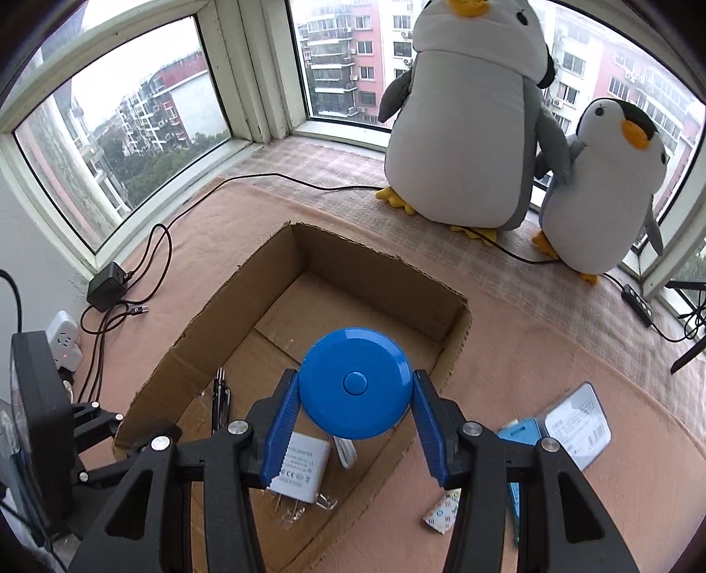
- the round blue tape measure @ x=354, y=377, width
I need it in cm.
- 4.7 cm
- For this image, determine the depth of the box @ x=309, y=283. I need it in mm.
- 261 mm
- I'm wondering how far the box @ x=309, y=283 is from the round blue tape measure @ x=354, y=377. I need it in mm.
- 167 mm
